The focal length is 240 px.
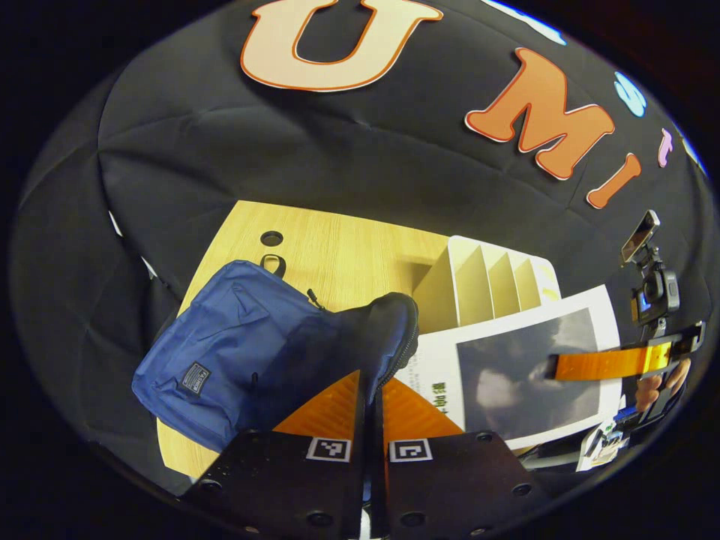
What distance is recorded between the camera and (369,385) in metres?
0.112

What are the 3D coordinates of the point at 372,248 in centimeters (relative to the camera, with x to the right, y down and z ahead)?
(3.2, -6.3, 61.9)

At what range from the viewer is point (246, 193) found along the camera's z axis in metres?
0.571

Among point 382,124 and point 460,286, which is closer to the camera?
point 382,124

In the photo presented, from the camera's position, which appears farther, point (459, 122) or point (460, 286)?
point (460, 286)

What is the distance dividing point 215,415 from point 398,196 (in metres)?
0.631

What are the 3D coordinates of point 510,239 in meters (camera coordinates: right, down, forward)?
(0.532, -0.126, 0.727)

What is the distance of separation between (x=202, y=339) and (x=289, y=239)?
0.368 meters

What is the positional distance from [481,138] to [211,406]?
0.696 m

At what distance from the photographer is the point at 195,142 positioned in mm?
358

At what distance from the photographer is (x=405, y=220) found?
0.675 metres

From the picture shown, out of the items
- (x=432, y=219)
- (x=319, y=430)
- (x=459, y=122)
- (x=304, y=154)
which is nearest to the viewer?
(x=319, y=430)

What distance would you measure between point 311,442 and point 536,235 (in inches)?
37.01

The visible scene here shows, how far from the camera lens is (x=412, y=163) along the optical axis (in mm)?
474

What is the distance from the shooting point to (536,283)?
1.533 ft

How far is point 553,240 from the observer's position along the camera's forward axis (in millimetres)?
714

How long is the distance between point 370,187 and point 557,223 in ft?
2.172

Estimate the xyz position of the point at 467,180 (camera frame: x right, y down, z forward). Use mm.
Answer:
(259, -249, 505)

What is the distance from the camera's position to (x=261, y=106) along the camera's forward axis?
33.2 cm

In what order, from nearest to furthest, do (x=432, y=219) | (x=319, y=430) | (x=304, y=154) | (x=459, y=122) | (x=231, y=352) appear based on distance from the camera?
(x=319, y=430) < (x=231, y=352) < (x=459, y=122) < (x=304, y=154) < (x=432, y=219)

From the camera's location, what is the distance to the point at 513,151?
393 mm

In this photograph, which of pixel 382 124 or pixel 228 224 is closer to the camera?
pixel 382 124

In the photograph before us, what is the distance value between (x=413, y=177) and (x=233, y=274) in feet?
1.464
